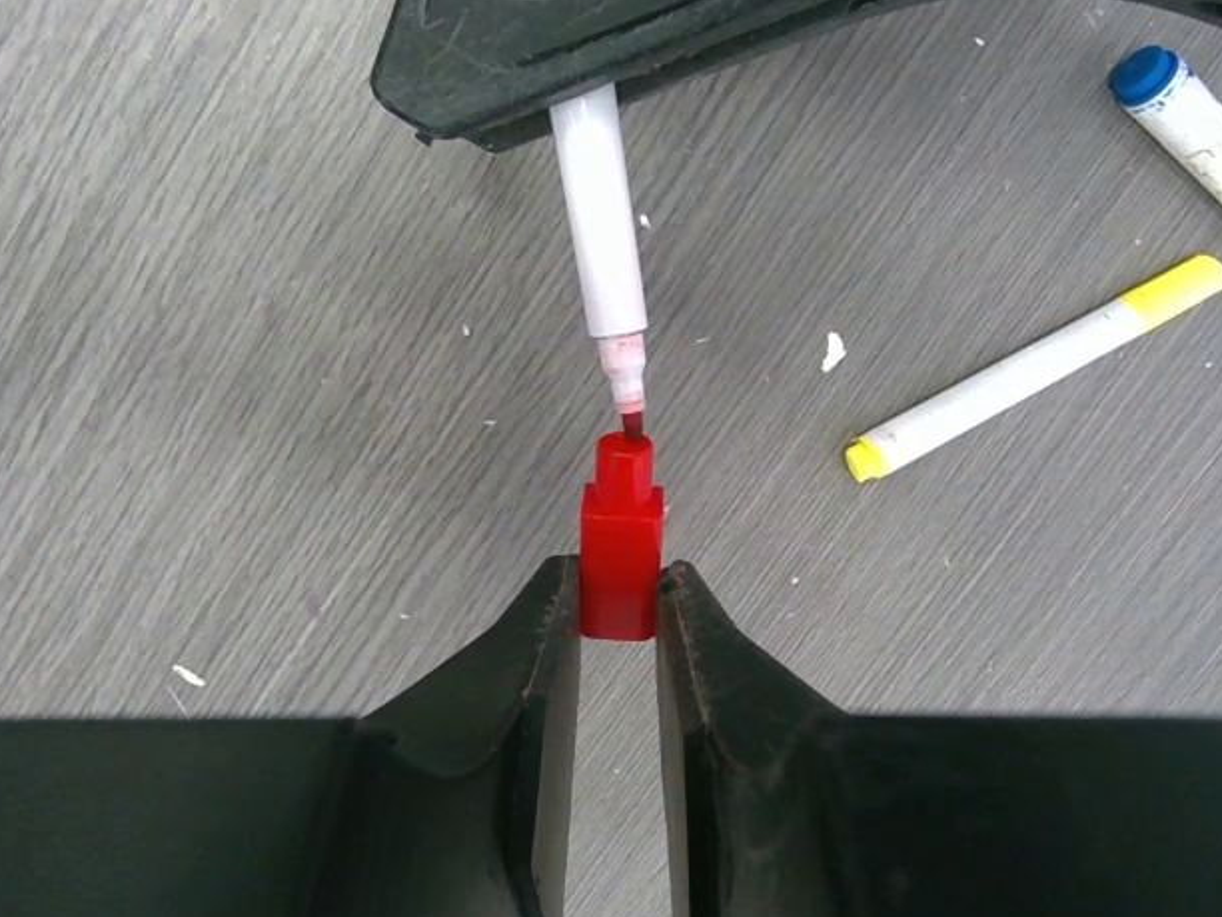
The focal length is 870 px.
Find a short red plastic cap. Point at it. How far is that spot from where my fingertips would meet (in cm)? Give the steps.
Where the fingertips would meet: at (613, 579), depth ≈ 14.9 cm
Short red plastic cap: at (619, 528), depth ≈ 13.4 cm
Forward = object depth - fingertip depth = 13.4 - 14.9 = -1.5 cm
Right of the fingertips ≈ 0.1 cm
Down from the fingertips ≈ -1.0 cm
Distance = √(forward² + right² + down²) = √((-1.5)² + 0.1² + (-1.0)²) = 1.8 cm
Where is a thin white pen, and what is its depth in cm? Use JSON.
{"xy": [598, 202], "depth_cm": 12.0}
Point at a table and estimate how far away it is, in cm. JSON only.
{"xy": [192, 382], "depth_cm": 19.1}
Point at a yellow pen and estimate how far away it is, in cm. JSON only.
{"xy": [1033, 366], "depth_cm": 24.1}
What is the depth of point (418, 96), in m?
0.115
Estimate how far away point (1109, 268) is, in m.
0.245
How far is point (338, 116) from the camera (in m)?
0.181
